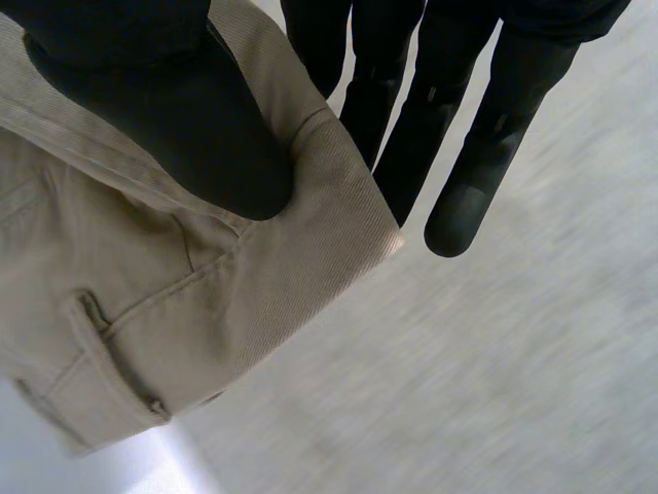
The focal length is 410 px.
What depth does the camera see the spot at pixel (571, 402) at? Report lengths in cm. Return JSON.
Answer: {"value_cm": 52.0}
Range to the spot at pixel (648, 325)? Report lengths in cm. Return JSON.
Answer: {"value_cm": 52.5}
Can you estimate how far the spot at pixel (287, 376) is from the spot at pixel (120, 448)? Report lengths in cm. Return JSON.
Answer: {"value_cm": 21.8}
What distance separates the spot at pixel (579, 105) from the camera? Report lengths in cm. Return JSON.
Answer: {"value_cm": 57.8}
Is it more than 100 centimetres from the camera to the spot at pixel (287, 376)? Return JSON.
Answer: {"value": false}
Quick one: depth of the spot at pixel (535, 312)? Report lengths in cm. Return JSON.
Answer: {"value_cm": 54.1}
